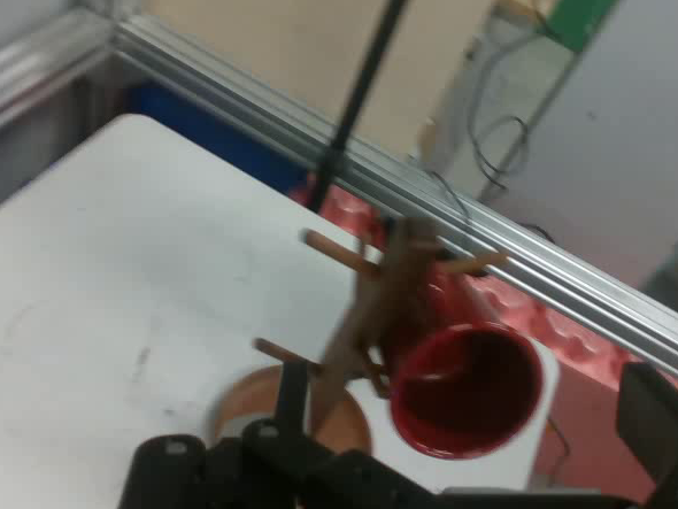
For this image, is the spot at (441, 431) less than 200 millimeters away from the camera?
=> no
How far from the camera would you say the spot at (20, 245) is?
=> 684 millimeters
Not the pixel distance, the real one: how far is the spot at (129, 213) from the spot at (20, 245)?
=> 113 millimeters
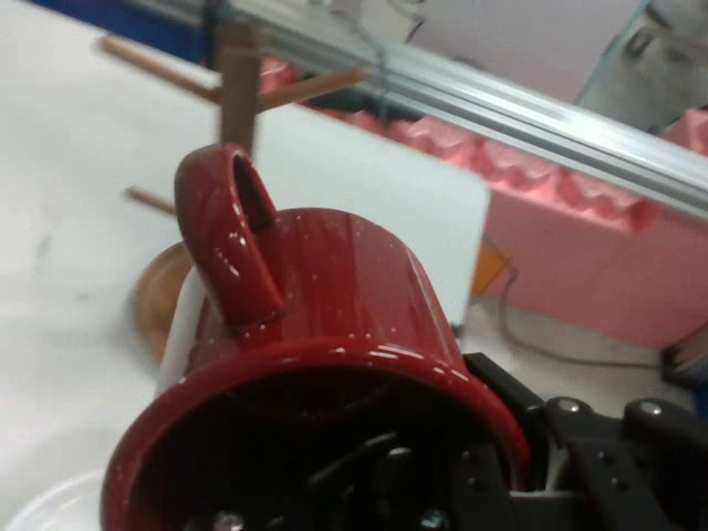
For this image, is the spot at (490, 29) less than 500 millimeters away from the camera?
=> no
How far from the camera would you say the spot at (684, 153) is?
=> 938 millimeters
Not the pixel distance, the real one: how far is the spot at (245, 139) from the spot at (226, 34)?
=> 63 millimeters
